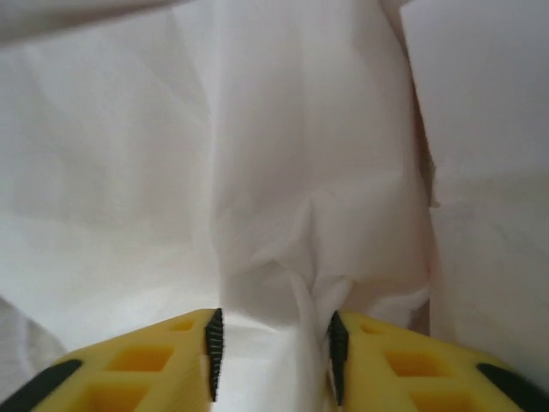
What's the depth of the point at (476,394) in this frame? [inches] 2
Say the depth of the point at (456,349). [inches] 3
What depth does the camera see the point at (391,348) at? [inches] 3
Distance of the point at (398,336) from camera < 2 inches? no
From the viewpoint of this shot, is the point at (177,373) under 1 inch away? no
